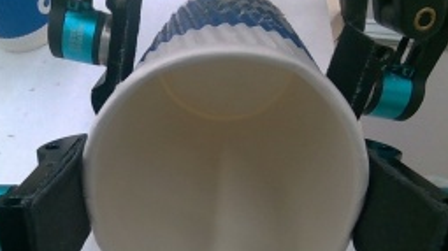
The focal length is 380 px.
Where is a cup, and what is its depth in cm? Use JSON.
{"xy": [255, 118], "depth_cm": 15.5}
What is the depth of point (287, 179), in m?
0.12
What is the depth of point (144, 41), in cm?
30.4
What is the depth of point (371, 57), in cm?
10.8
